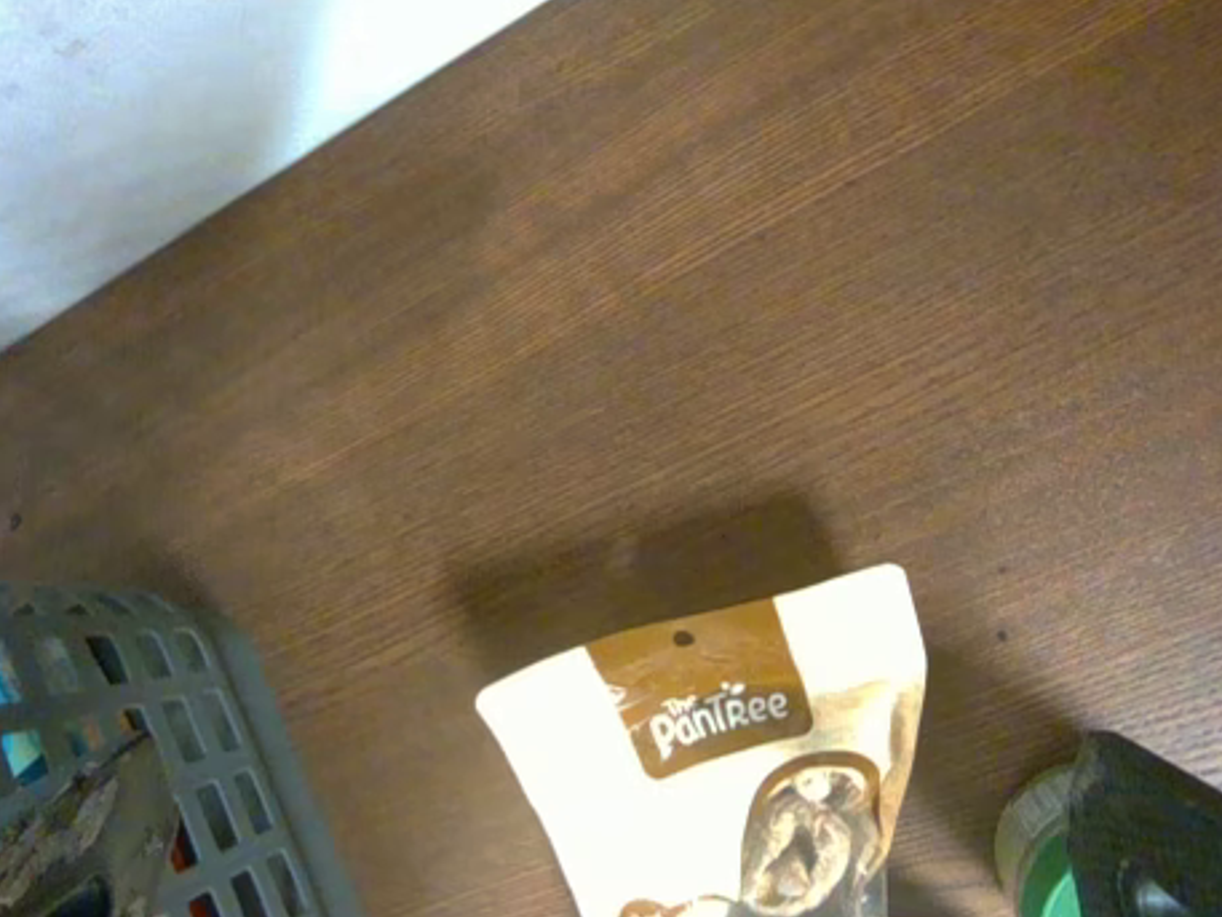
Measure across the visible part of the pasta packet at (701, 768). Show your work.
True size ≈ 14.4 cm
Opposite edges: (520, 782), (909, 753)
Size in the image = √((909 − 520)² + (782 − 753)²) = 390 px
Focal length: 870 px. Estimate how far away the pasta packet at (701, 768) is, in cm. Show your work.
Depth = focal length × true size ÷ size in the image = 870 × 14.4 ÷ 390 = 32.1 cm
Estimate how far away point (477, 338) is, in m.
0.395
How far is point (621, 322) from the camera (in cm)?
37.7
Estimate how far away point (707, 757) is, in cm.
32.4
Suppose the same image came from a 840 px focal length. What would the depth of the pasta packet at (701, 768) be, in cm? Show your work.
Depth = focal length × true size ÷ size in the image = 840 × 14.4 ÷ 390 = 31.0 cm
